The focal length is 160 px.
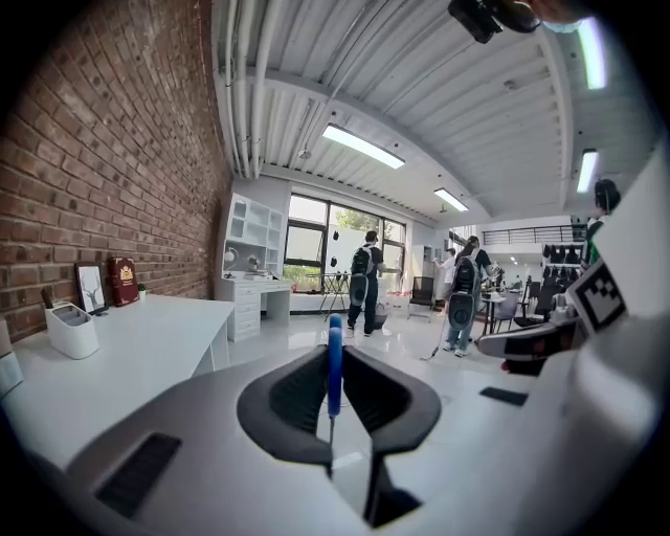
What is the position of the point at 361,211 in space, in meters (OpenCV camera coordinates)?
(0.720, -1.491, 3.964)

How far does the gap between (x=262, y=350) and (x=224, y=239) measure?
4.878 ft

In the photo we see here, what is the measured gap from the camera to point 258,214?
2.286 m

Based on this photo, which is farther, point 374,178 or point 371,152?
point 374,178

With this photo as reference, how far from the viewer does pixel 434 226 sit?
4.555m

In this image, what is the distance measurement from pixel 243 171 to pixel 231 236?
4.309ft

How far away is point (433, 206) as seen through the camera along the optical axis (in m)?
3.759

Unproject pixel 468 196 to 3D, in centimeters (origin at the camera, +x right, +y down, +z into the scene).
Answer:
(289.4, -156.8, 262.4)

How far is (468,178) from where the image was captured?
2275mm

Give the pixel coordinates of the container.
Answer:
[70,328]

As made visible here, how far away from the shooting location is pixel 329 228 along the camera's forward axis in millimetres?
3607

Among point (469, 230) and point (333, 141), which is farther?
point (469, 230)

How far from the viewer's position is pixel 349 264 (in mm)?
3870

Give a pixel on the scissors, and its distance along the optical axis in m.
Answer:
(335,361), 0.093 m

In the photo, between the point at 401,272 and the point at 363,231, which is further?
the point at 401,272

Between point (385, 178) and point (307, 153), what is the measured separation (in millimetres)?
1798

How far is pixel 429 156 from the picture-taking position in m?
1.794

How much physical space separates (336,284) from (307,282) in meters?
0.674

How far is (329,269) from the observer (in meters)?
3.638
